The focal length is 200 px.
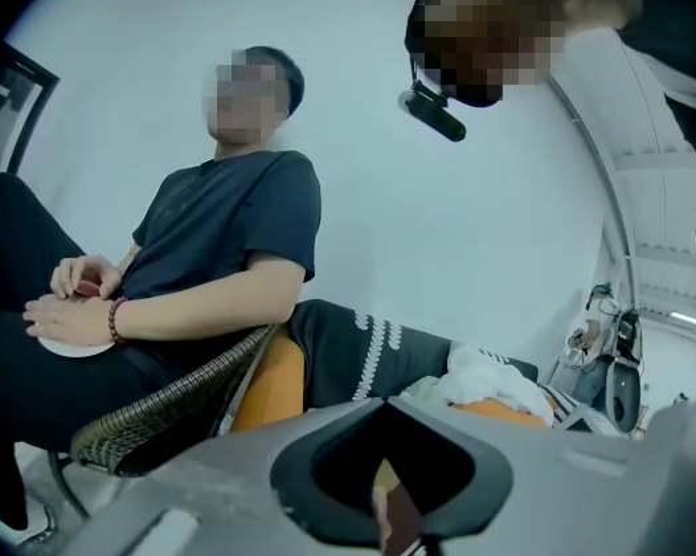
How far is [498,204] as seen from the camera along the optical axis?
0.726 m

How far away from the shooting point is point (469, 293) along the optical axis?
2.410ft

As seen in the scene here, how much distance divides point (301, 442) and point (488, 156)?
1082 millimetres

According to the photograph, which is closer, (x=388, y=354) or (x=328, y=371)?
(x=328, y=371)

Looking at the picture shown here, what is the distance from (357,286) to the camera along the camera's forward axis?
650mm

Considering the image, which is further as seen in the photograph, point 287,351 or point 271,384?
point 287,351

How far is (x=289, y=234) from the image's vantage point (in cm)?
31.3

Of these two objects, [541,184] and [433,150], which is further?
[541,184]

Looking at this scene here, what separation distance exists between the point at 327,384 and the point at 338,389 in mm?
40

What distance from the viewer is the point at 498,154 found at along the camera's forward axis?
70.4 cm

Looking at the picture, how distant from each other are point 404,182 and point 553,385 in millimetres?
1894

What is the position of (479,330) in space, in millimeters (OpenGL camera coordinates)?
(592, -232, -769)

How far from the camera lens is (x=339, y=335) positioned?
579mm

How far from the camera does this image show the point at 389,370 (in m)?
0.599

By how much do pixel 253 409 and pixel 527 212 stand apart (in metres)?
1.281

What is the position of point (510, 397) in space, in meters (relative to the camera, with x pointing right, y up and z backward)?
(0.560, -0.419, -0.493)

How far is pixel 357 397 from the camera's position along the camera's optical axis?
1.871 ft
